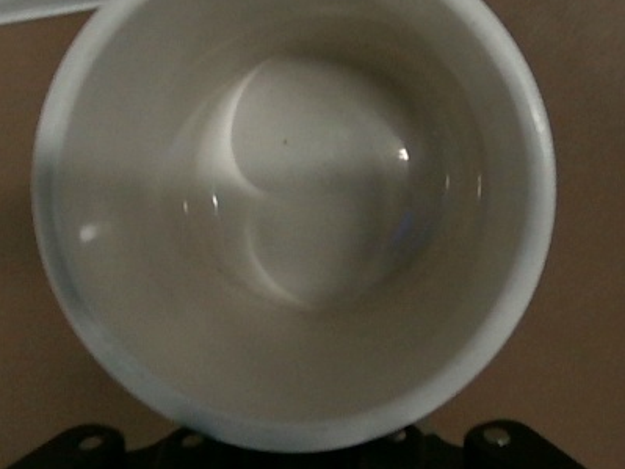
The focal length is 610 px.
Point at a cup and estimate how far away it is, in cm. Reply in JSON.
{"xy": [295, 160], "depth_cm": 18.1}
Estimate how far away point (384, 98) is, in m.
0.179
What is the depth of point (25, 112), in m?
0.203
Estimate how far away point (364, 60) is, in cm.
17.6
